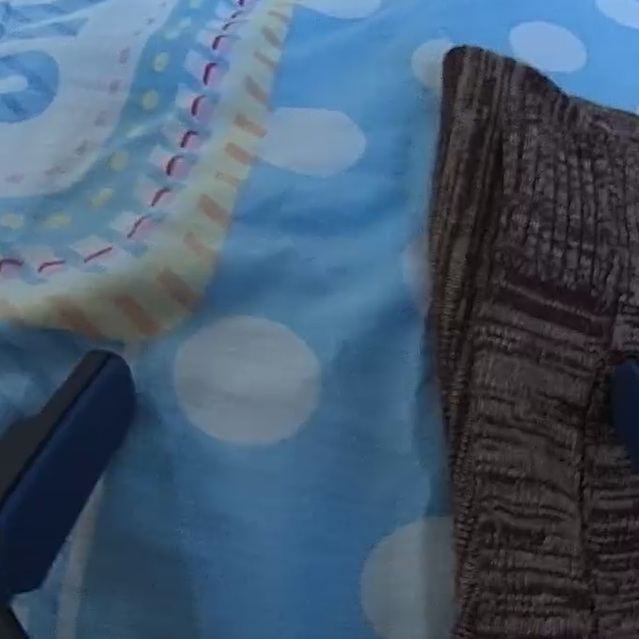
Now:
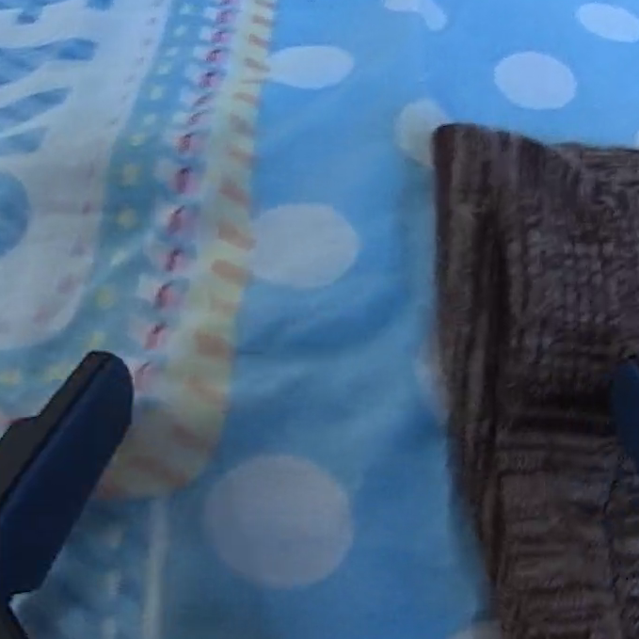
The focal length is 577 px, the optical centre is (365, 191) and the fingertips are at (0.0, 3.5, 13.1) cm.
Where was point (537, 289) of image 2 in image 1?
[530, 174]
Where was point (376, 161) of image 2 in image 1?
[390, 83]
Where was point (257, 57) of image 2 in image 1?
out of view
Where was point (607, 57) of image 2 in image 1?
[618, 38]
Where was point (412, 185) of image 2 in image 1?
[421, 107]
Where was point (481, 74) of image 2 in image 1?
[497, 32]
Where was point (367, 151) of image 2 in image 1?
[382, 73]
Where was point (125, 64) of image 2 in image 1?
out of view
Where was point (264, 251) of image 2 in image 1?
[274, 141]
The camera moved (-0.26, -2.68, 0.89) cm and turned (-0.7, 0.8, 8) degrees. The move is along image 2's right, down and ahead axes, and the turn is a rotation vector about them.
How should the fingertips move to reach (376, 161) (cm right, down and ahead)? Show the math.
Match in image 1: (390, 83)
Lens distortion: small
Corrected for the turn = (390, 83) rotated by (0.7, -0.8, -8) degrees = (366, 74)
Disparity in y = 74 - 161 = -87 px
Pixels from centre = 74 - 191 = -117 px
Depth = (focal length · move down - pixels from centre · move ahead) / disparity = (577 · (-2.68) - (-117) · 0.89) / (-87) = (-1546.36 - (-104.13)) / (-87) = -1442.23 / (-87) = 16.6 cm
Right of the camera = (x - centre x) · depth / focal length = (376 - 365) · 16.6 / 577 = 0.3 cm
Down from the camera = (y - centre y) · depth / focal length = (161 - 191) · 16.6 / 577 = -0.9 cm
From the fingertips = (right, down, depth) - fingertips = (0.3, -0.9, 16.6) - (0.0, 3.5, 13.1) = (0.3, -4.4, 3.5) cm
Between the fingers? no
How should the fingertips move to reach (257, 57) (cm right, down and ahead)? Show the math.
Match in image 1: out of view, so can't triangulate
Estimated depth ≈ 19.2 cm
Right of the camera ≈ -3.7 cm
Down from the camera ≈ -4.6 cm
From the fingertips = (right, down, depth) - fingertips = (-3.7, -4.6, 19.2) - (0.0, 3.5, 13.1) = (-3.7, -8.1, 6.1) cm
Between the fingers? no
